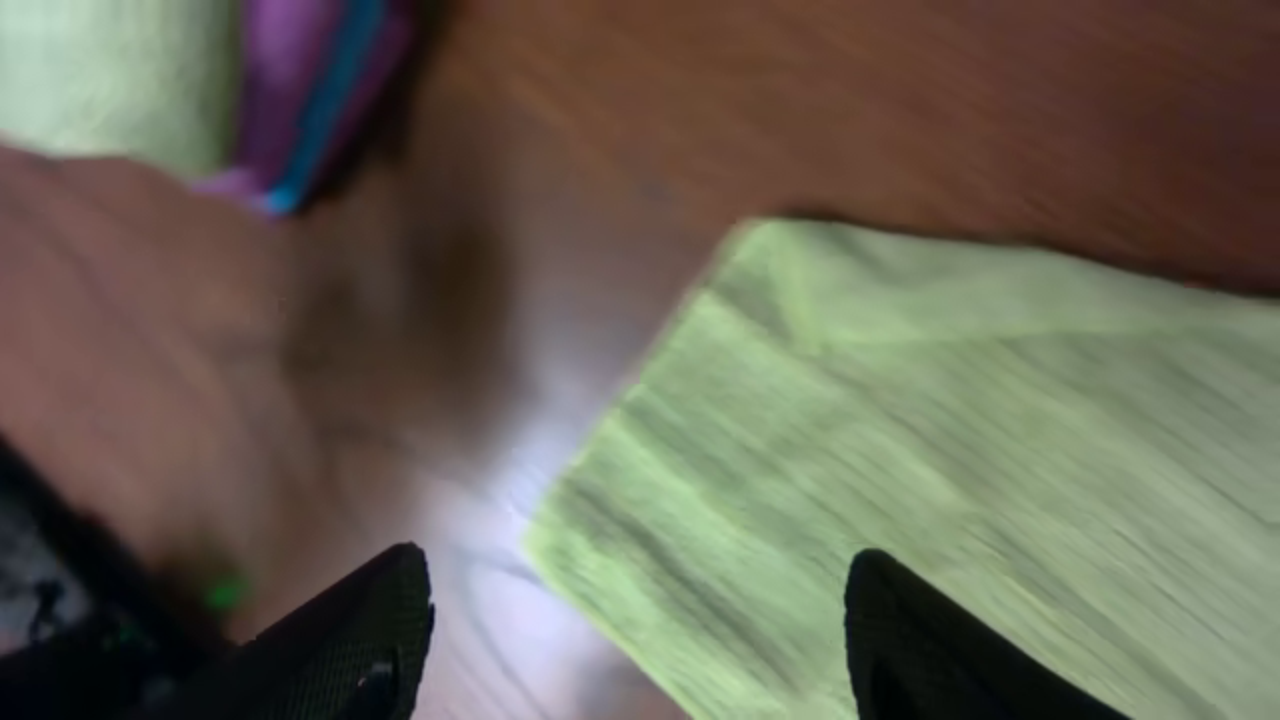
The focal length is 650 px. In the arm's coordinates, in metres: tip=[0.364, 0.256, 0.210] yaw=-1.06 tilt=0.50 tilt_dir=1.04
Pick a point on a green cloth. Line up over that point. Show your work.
Green cloth: pixel (981, 409)
Going straight down, the gripper lands at: (762, 430)
Error right in the picture ≈ 0.094 m
Error up in the picture ≈ 0.013 m
Picture right, in the arm's axes = (cos(yaw), sin(yaw)) = (cos(-1.06), sin(-1.06)) = (0.489, -0.872)
Picture up, in the arm's axes = (-sin(yaw), cos(yaw)) = (0.872, 0.489)
Move = error right × picture right + error up × picture up = 0.094 × (0.489, -0.872) + 0.013 × (0.872, 0.489) = (0.057, -0.076) m
Goal = tip + move = (0.364, 0.256) + (0.057, -0.076) = (0.421, 0.180) m
Distance to move = √(0.057² + (-0.076)²) = 0.095 m
Lined up already (within 0.02 m)? 0.095 ≥ 0.02, so no
